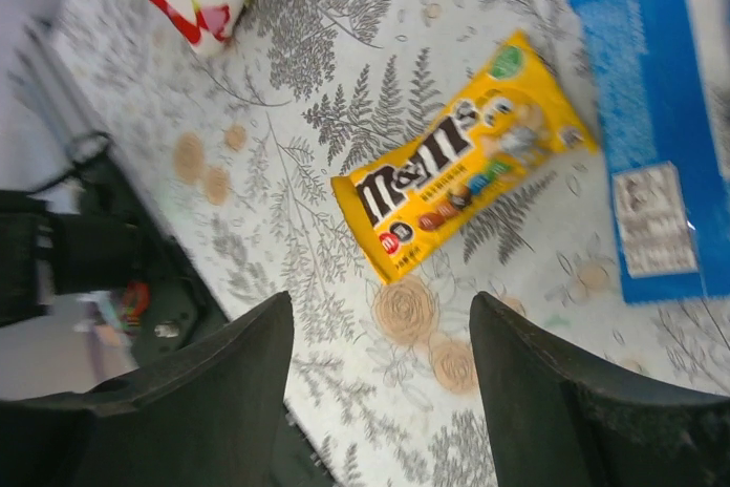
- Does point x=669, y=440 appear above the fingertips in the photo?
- nope
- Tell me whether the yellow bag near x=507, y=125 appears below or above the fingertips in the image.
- above
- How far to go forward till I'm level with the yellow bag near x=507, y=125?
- 3.2 inches
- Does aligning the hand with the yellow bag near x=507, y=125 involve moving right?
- yep
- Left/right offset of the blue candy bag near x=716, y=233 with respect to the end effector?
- 4.9 inches right
